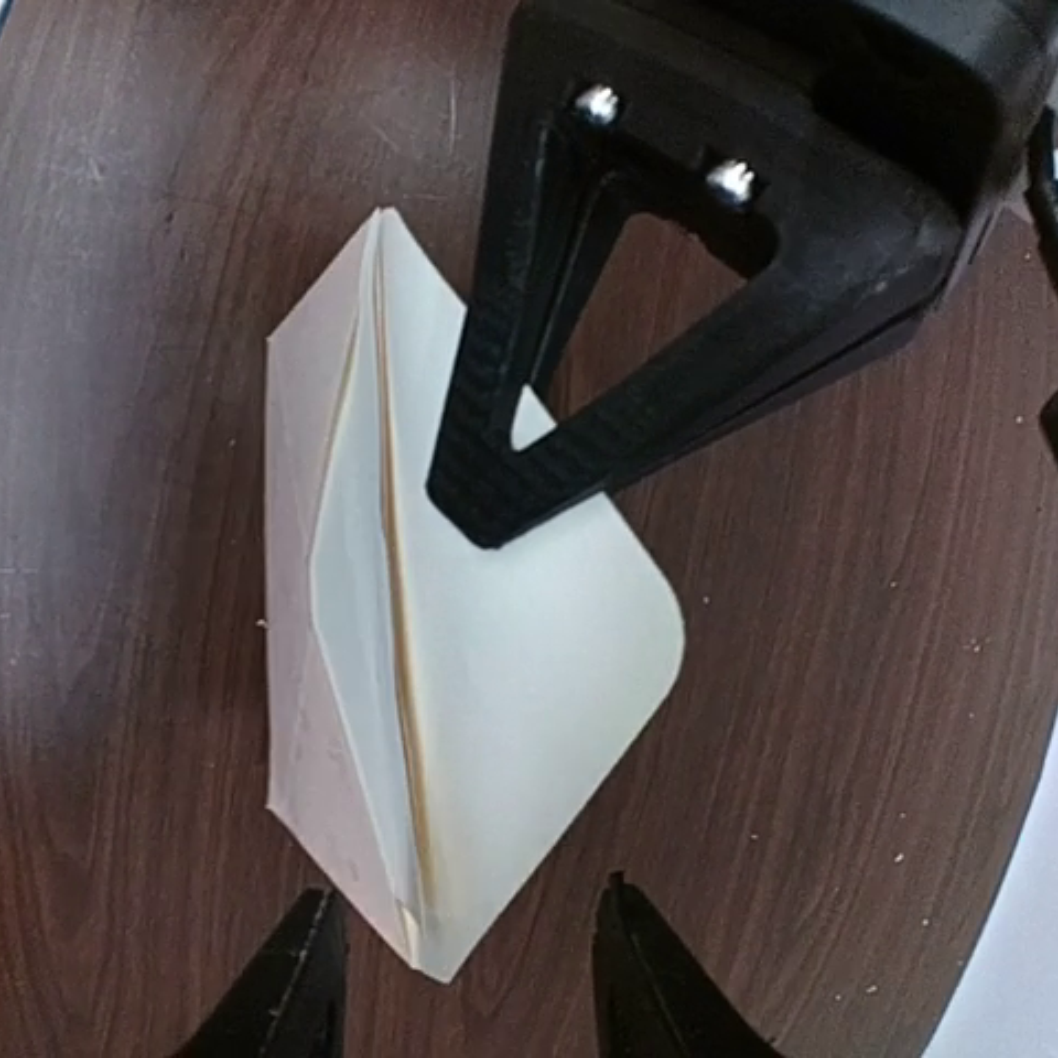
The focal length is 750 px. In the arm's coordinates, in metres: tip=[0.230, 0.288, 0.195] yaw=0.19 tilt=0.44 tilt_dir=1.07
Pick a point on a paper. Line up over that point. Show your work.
Paper: at (463, 688)
Where the gripper would land: (425, 843)
Gap right in the image ≈ 0.008 m
Gap up in the image ≈ 0.026 m
Image right, in the arm's axes = (cos(yaw), sin(yaw)) = (cos(0.19), sin(0.19)) = (0.982, 0.189)
Image up, in the arm's axes = (-sin(yaw), cos(yaw)) = (-0.189, 0.982)
Move = gap right * image right + gap up * image up = 0.008 * (0.982, 0.189) + 0.026 * (-0.189, 0.982) = (0.003, 0.027) m
Target = tip + move = (0.230, 0.288) + (0.003, 0.027) = (0.233, 0.315) m
Distance to move = sqrt(0.003^2 + 0.027^2) = 0.027 m
Lined up before the move (within 0.02 m)? 0.027 >= 0.02, so no
